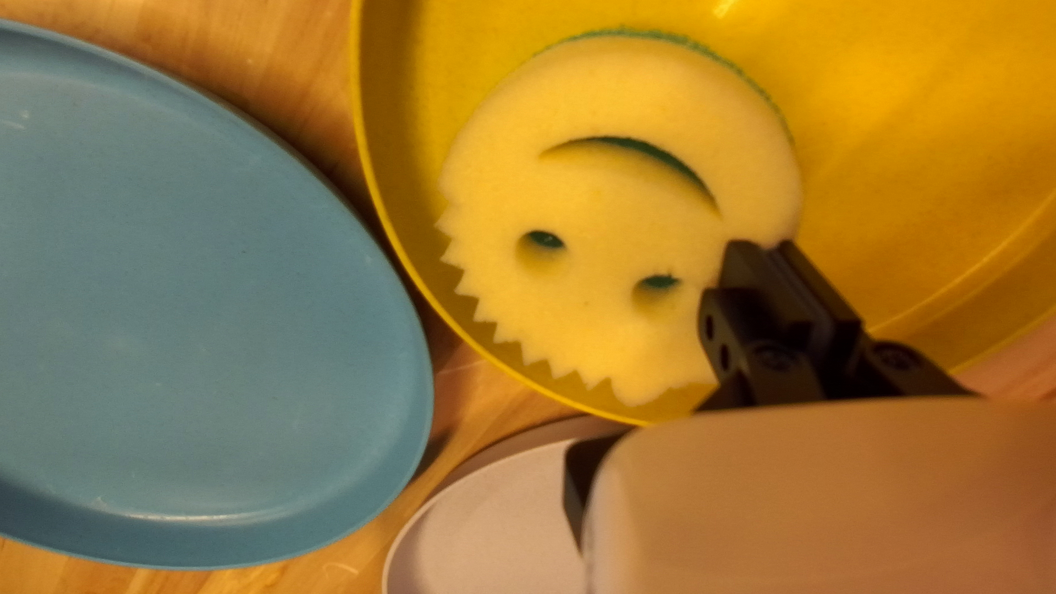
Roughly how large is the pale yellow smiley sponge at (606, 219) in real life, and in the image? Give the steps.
Actual size ≈ 10.5 cm
Endpoints: (528, 363), (700, 46)
Size in the image = √((700 - 528)² + (363 - 46)²) = 361 px
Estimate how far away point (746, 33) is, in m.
0.171
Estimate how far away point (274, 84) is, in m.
0.180
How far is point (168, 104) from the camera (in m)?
0.179
